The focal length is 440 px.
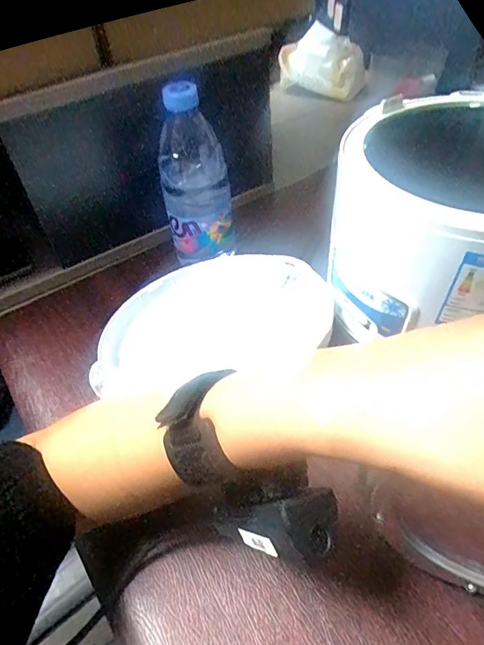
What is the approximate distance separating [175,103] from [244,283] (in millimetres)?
180

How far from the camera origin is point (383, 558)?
11.86 inches

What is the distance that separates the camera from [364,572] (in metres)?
0.298

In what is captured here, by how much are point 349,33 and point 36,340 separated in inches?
30.48

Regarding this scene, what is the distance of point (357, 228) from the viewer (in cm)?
34.3

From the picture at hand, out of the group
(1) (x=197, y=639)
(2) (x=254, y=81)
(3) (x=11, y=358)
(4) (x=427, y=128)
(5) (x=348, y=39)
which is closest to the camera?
(1) (x=197, y=639)

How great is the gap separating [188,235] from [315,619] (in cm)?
35.0

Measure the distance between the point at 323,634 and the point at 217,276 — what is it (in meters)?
0.320

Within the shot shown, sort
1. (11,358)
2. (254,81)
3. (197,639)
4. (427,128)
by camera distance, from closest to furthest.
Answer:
(197,639)
(427,128)
(11,358)
(254,81)

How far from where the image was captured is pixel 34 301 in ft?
1.672

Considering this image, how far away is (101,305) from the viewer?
1.764 feet

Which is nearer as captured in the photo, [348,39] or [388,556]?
[388,556]

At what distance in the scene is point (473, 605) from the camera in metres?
0.281

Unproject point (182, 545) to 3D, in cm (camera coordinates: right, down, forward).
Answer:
(-4.2, 15.8, 31.2)

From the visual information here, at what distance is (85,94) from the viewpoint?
44.1cm

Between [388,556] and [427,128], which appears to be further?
[427,128]

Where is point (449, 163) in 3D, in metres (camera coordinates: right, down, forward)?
(0.192, -0.148, 0.410)

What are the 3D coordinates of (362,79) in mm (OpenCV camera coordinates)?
(225, -453, 824)

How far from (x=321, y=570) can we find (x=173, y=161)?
37.1cm

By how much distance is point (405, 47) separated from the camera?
748 mm

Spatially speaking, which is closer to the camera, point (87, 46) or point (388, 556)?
point (388, 556)

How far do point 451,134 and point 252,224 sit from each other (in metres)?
0.302

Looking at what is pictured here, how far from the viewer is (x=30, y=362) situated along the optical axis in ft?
1.461
